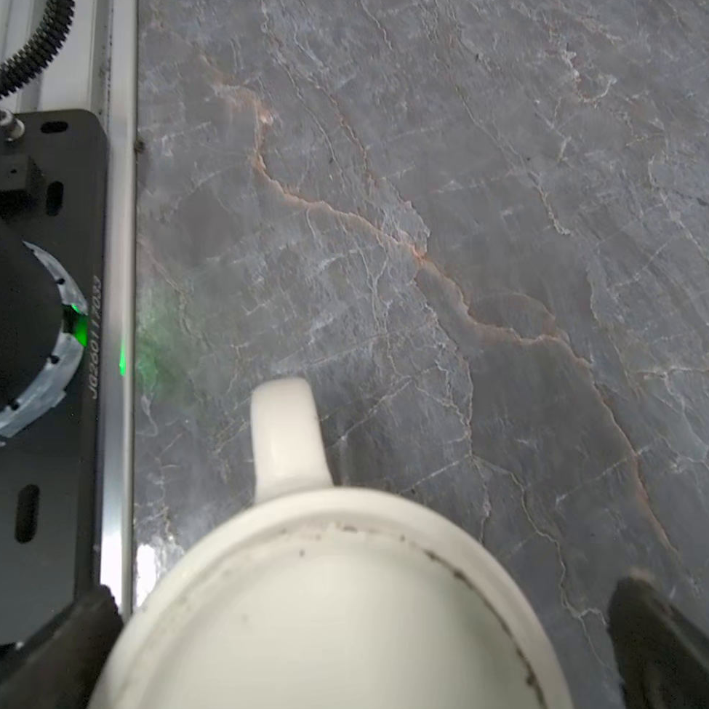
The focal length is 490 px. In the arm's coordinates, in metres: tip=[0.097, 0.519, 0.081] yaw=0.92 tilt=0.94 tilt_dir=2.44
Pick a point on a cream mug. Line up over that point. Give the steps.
Cream mug: pixel (328, 670)
Spot straight below the gripper: (358, 615)
Gap right in the image ≈ -0.006 m
Gap up in the image ≈ -0.007 m
Image right, in the arm's axes = (cos(yaw), sin(yaw)) = (cos(0.92), sin(0.92)) = (0.606, 0.796)
Image up, in the arm's axes = (-sin(yaw), cos(yaw)) = (-0.796, 0.606)
Move = gap right × image right + gap up × image up = -0.006 × (0.606, 0.796) + (-0.007) × (-0.796, 0.606) = (0.002, -0.009) m
New position = tip + move = (0.097, 0.519) + (0.002, -0.009) = (0.099, 0.510) m
Distance to move = √(0.002² + (-0.009)²) = 0.009 m
Already lined up (within 0.02 m)? 0.009 < 0.02, so yes
